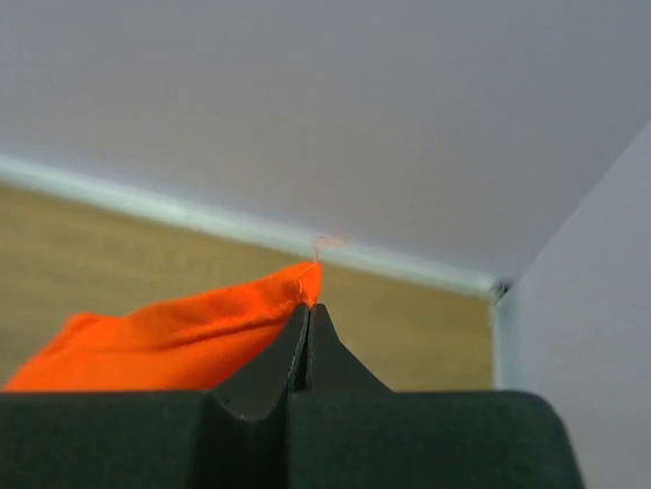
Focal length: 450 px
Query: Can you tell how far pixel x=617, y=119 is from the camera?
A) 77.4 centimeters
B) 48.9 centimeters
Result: B)
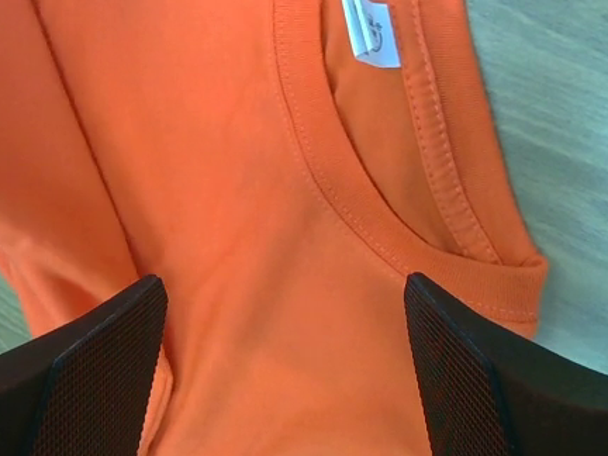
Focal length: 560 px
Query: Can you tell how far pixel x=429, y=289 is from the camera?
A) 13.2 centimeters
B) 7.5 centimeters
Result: A)
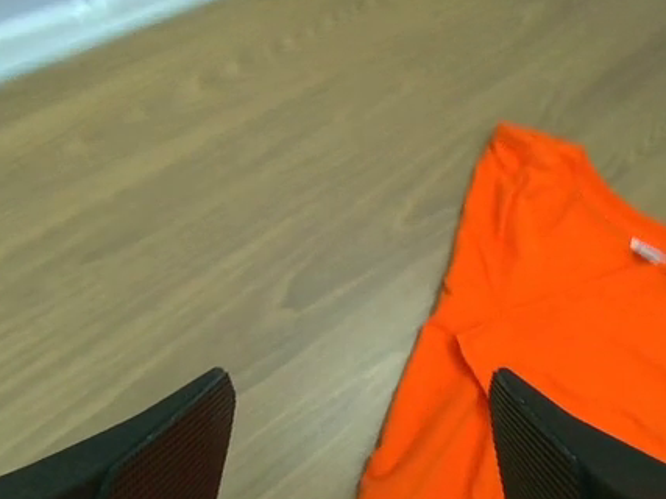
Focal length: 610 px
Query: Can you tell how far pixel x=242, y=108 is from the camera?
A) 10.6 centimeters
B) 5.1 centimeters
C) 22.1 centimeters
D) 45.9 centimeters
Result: D)
